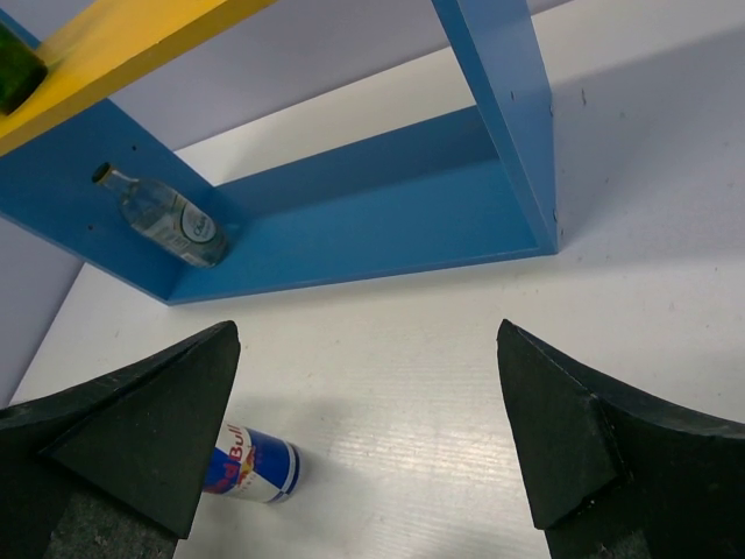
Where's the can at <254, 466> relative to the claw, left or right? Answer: left
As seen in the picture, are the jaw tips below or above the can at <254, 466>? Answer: above
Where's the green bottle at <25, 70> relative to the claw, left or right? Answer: left
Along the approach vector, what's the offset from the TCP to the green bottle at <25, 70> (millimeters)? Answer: 291
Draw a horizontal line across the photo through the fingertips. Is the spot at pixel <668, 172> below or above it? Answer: above
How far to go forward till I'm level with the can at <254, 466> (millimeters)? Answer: 31
